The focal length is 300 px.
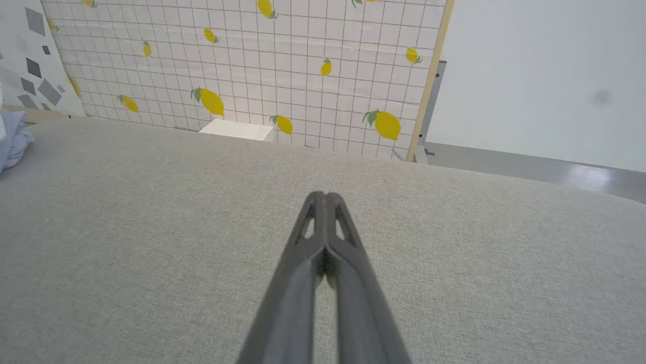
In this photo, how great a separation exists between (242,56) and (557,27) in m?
0.964

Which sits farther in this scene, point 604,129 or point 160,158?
point 604,129

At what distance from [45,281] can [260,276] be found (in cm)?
18.2

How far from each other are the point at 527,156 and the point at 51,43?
71.74 inches

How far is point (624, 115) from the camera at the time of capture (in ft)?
3.215

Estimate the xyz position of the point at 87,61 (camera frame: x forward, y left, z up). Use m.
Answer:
(0.990, 0.845, 0.433)

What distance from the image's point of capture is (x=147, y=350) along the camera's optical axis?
0.201 metres

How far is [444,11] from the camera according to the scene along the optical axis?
2.425 feet

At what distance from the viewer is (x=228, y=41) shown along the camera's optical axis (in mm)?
872

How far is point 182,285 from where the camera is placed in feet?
0.793

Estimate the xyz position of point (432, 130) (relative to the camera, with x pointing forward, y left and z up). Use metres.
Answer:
(1.130, -0.416, 0.194)

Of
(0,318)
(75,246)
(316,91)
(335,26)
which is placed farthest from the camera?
(316,91)

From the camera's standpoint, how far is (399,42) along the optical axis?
79.8 cm

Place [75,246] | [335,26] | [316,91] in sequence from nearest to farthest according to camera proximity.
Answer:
[75,246], [335,26], [316,91]

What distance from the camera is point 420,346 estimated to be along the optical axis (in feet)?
0.713

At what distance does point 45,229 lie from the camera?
27.8 cm

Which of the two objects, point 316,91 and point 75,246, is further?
point 316,91

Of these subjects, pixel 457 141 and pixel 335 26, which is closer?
pixel 335 26

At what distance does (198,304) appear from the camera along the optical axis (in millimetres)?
230

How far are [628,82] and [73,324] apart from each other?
1435 mm

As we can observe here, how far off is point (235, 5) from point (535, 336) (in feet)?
3.103

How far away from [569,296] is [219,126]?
38.70 inches

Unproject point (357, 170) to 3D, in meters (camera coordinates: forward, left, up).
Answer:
(0.414, -0.048, 0.016)
